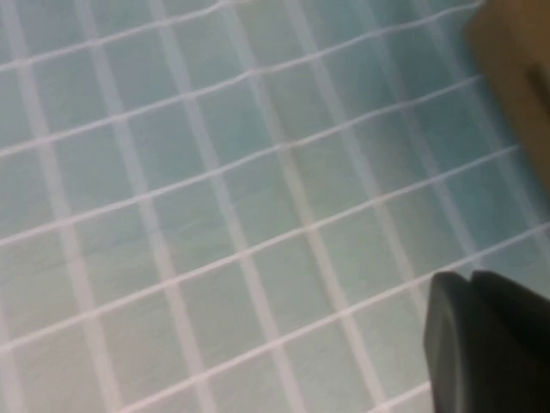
(1) Distance of the surface at column 287, row 301 from the lens? I need it in mm. Digits only.
Solution: 278
(2) How far back from the lens is the surface at column 462, row 302? I need it in mm. Digits only.
Solution: 97
(3) The surface at column 287, row 197 — depth? I need it in mm. Digits only.
Solution: 297
(4) the depth at the surface at column 327, row 268? I need it in mm. Digits only.
Solution: 287
